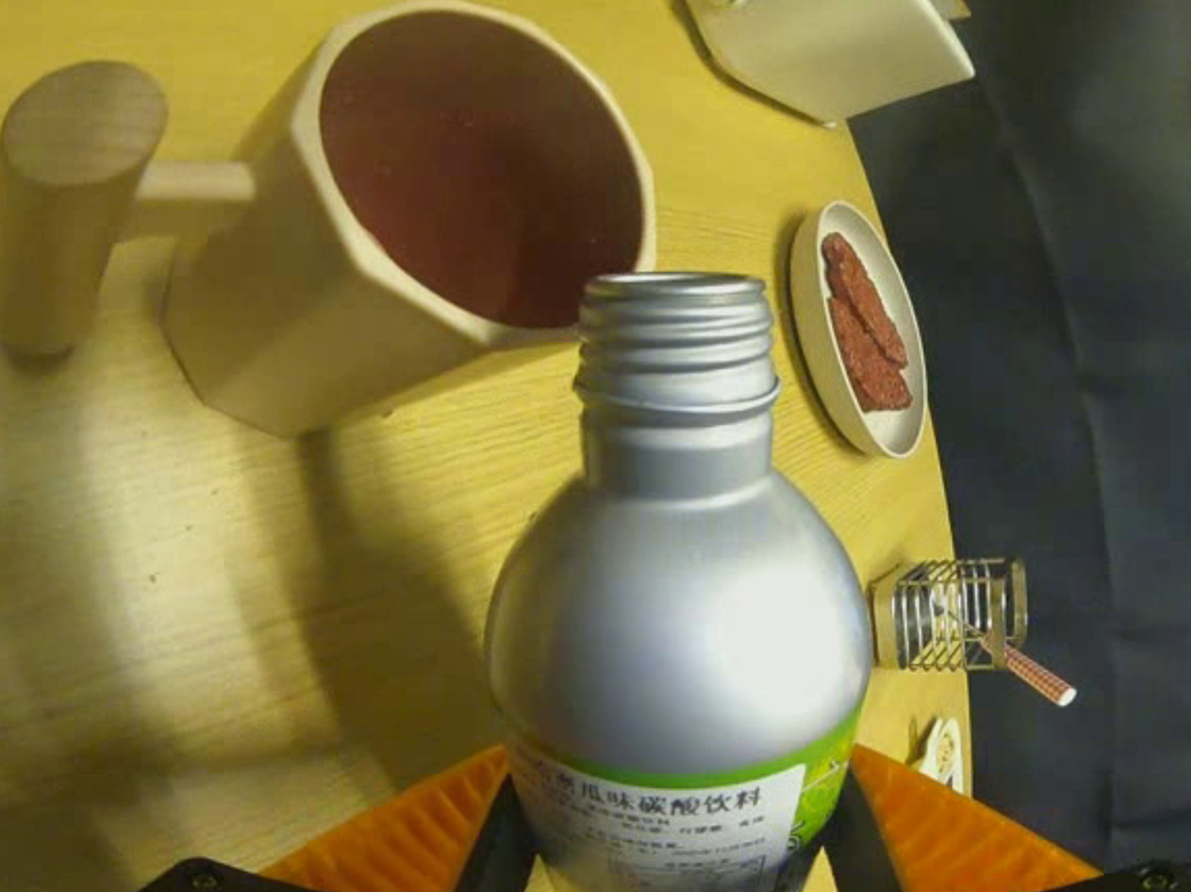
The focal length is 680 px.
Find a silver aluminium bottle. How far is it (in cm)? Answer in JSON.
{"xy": [677, 610], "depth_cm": 8.6}
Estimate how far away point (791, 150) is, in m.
0.50
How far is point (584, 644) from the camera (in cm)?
8.7
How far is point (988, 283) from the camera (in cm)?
67.2
